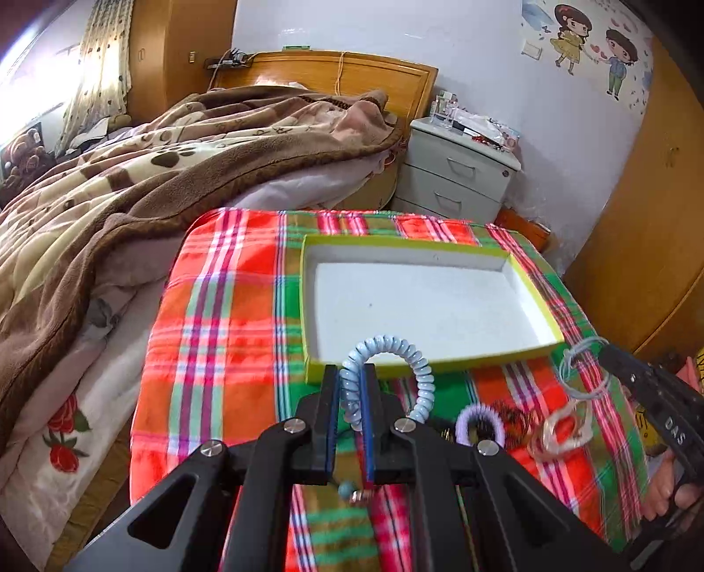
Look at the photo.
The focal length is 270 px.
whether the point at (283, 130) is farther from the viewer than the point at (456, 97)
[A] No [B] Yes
A
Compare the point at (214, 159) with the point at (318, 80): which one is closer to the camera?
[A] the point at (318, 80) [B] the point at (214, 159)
B
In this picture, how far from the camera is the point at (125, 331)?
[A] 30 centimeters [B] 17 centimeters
A
